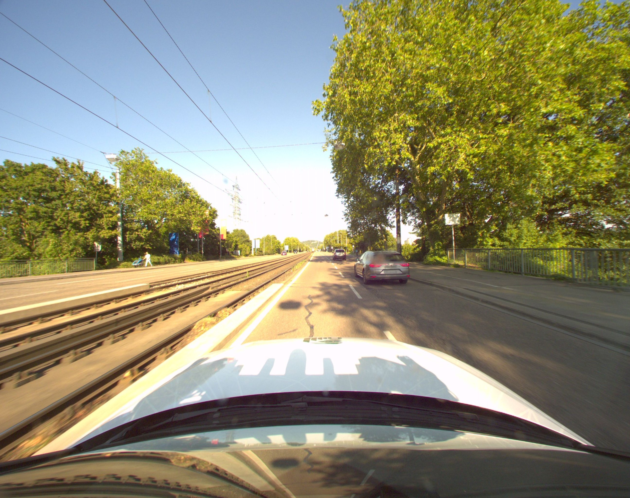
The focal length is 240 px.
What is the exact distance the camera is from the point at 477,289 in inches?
311

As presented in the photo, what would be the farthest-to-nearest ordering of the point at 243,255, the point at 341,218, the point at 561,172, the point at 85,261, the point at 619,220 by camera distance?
the point at 243,255, the point at 341,218, the point at 85,261, the point at 619,220, the point at 561,172

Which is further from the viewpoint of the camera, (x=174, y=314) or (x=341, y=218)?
(x=341, y=218)

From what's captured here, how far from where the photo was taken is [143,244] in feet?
95.2

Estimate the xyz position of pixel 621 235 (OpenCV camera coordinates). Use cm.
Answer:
(2194, -85, 1710)

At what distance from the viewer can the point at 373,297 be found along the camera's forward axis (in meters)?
7.63

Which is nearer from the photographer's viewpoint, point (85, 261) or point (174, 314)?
point (174, 314)

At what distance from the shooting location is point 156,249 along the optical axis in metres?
34.5

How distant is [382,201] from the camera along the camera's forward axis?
3468 centimetres

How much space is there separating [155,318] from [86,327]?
123 cm

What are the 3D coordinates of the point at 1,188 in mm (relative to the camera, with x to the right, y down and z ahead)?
(-28708, -5254, 21255)

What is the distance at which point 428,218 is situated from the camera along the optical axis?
19442 mm

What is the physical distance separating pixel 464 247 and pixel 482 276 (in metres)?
7.41

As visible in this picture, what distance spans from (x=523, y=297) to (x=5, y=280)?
28602mm

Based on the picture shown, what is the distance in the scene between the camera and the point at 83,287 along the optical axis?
474 inches

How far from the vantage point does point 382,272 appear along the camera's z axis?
29.1 feet

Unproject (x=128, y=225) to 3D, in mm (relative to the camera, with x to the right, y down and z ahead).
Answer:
(-22591, -2567, 27926)

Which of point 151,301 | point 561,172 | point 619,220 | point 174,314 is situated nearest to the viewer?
point 174,314

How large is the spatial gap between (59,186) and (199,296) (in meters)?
25.9

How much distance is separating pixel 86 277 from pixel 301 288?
19.4m

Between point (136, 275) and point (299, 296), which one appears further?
point (136, 275)

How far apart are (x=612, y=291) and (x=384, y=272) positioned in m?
6.16

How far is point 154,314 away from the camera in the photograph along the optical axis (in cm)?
667
